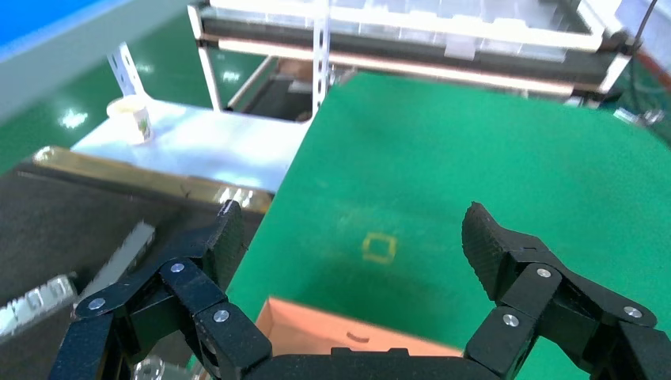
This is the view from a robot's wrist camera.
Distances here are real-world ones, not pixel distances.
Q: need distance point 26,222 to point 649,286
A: about 83.4 centimetres
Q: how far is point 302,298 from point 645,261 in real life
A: about 41.6 centimetres
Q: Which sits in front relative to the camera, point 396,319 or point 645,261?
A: point 396,319
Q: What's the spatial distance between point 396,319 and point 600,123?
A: about 55.1 centimetres
